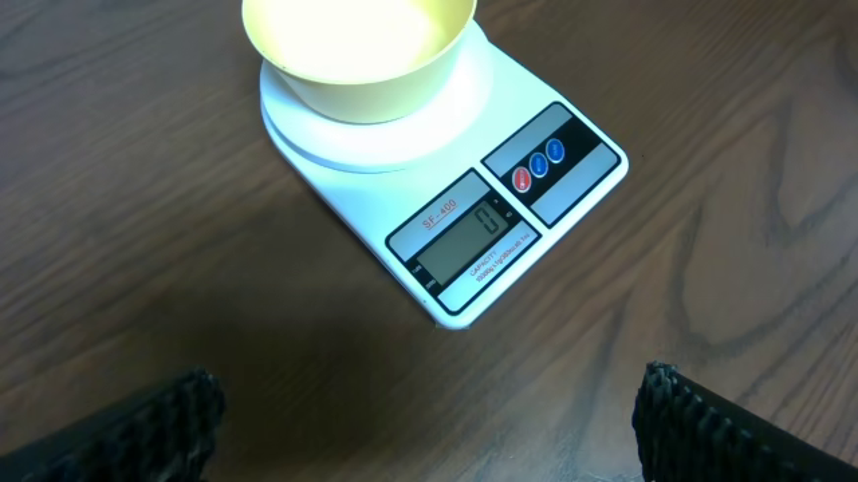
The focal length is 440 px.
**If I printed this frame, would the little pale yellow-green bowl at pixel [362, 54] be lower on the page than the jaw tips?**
No.

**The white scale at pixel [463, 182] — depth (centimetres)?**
24.5 cm from the camera.

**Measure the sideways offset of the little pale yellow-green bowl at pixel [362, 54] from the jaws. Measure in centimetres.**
Probably 4.0 cm to the left.

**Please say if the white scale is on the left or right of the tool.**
I'd say right.

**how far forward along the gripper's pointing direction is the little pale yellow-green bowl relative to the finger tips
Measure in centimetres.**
It's 19.9 cm.

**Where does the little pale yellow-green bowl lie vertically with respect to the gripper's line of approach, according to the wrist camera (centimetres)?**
I'd say 5.9 cm up.

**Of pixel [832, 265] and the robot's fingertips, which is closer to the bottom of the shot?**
The robot's fingertips are closer to the bottom edge than pixel [832, 265].

